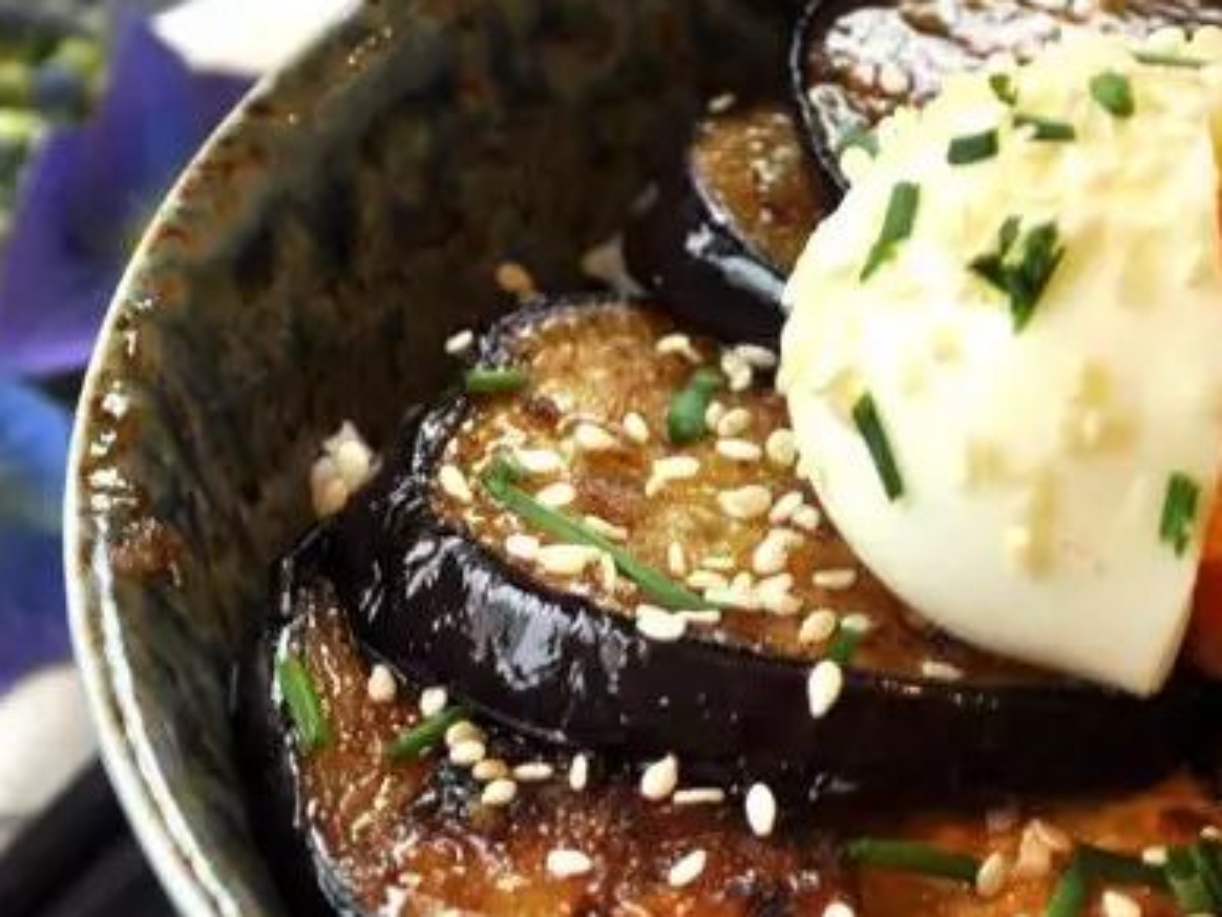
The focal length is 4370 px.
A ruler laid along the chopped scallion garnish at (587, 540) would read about 2.0 centimeters.
